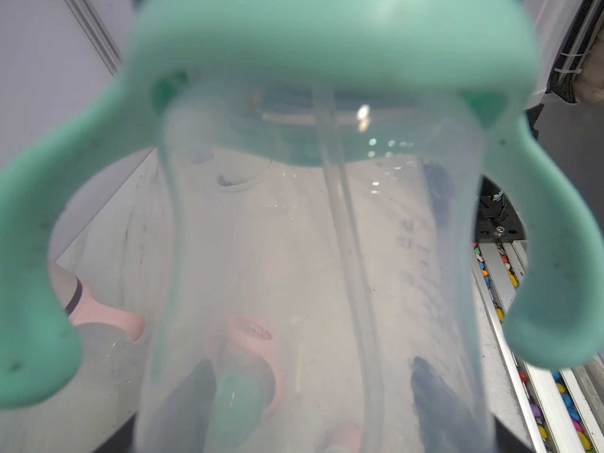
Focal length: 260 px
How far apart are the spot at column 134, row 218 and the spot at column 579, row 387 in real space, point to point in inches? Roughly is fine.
roughly 28 inches
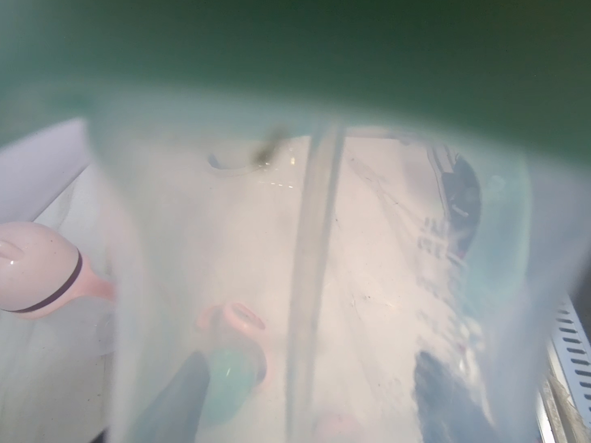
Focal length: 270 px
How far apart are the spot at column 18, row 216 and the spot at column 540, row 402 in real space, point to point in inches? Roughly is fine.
roughly 32 inches
